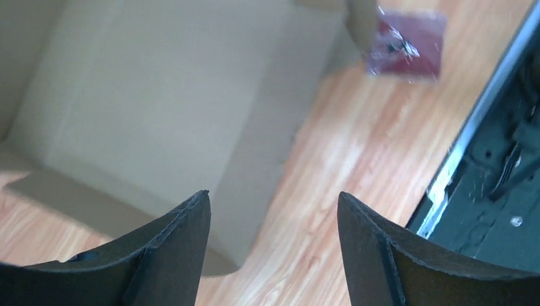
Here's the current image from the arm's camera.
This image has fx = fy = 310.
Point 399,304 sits 2.9 inches from the camera.
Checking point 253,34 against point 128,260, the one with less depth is point 128,260.
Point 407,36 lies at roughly 11.8 inches from the camera.
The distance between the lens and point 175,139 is 12.7 inches.
